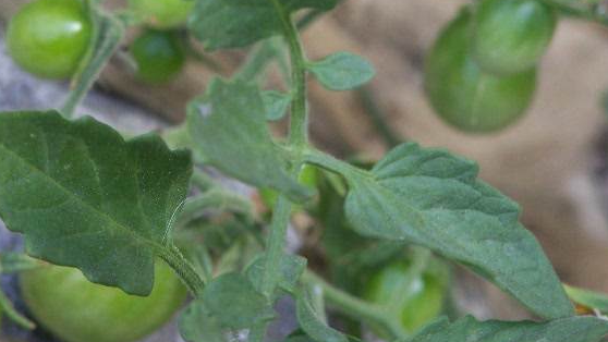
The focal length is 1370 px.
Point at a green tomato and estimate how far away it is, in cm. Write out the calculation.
Position in the image: (98, 306)
Edge pixels: (24, 300), (177, 310)
Span in the image = √((177 - 24)² + (310 - 300)²) = 153 px
Real span ≈ 2.7 cm
Distance = focal length · real span / span in the image = 1370 · 2.7 / 153 = 24.2 cm
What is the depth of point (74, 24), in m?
0.257
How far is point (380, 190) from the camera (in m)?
0.192
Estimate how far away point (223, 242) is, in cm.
25.8
